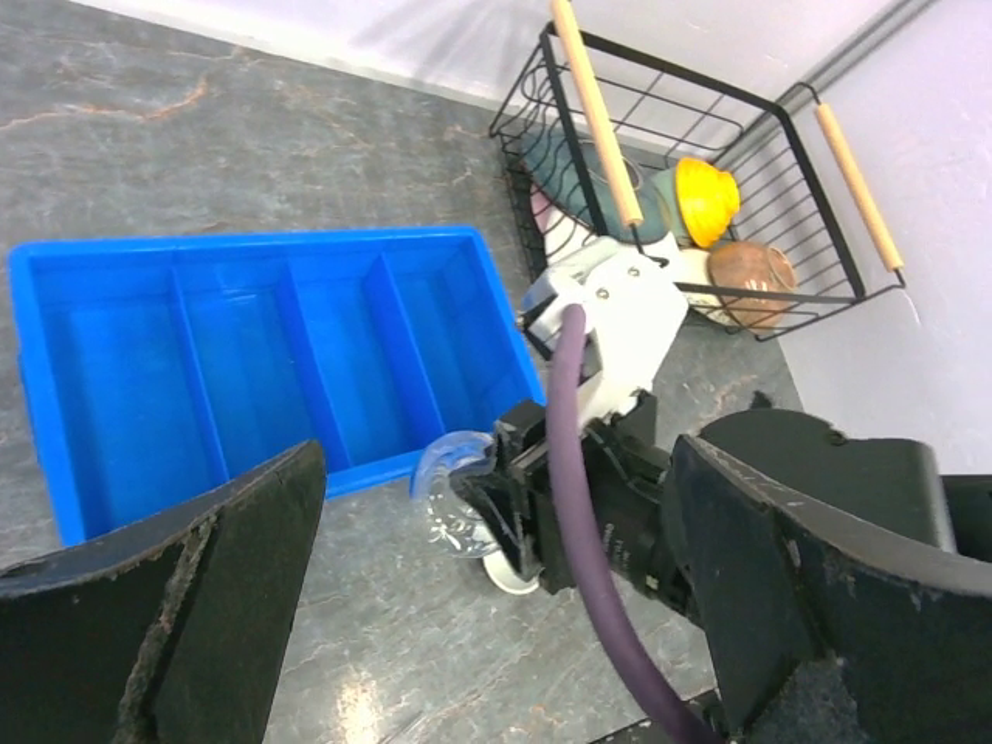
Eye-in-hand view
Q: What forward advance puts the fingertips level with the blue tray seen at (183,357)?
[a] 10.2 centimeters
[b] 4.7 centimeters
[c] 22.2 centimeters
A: [c] 22.2 centimeters
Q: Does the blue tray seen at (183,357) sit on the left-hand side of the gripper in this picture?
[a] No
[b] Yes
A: [b] Yes
